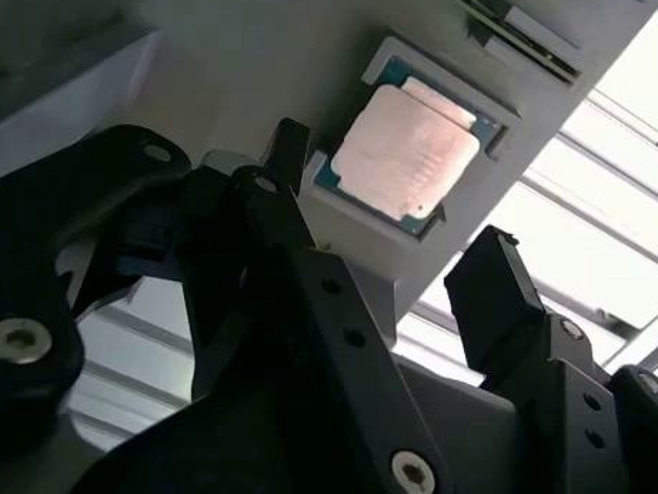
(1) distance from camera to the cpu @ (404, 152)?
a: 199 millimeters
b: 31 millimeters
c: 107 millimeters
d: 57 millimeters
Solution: a
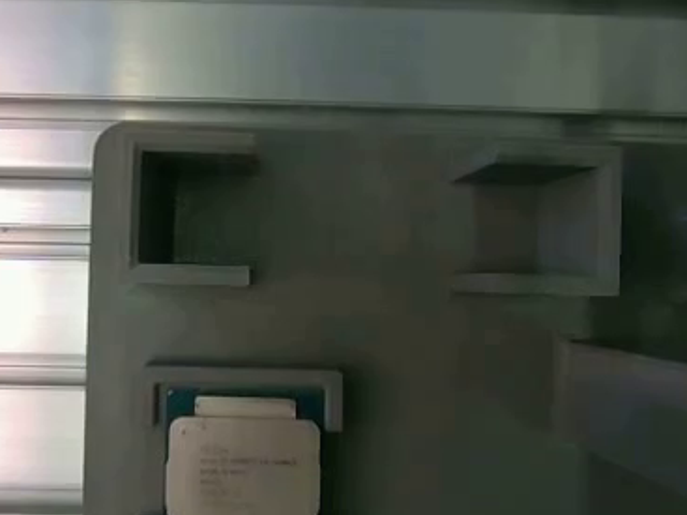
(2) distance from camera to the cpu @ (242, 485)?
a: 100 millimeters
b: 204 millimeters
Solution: b
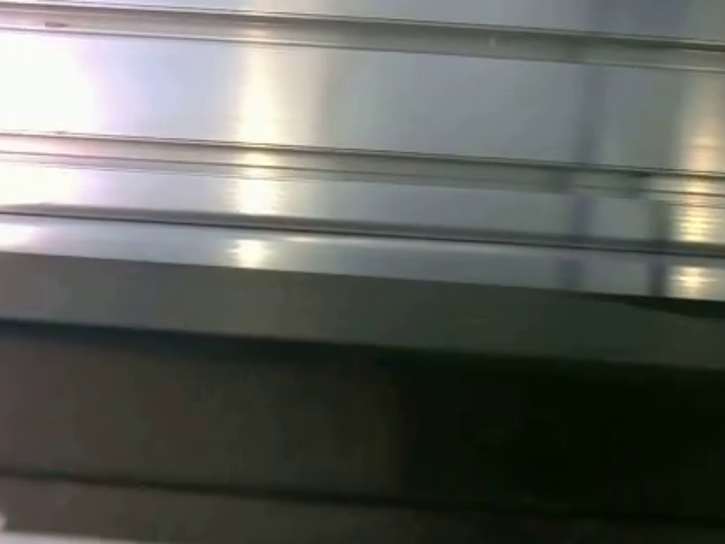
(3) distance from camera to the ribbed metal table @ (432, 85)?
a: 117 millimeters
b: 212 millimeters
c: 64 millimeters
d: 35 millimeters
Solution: b
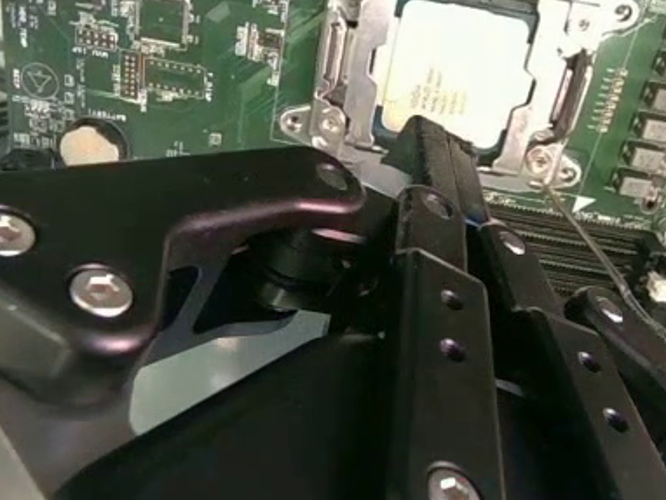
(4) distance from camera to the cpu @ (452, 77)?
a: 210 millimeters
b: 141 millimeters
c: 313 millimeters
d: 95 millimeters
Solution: a
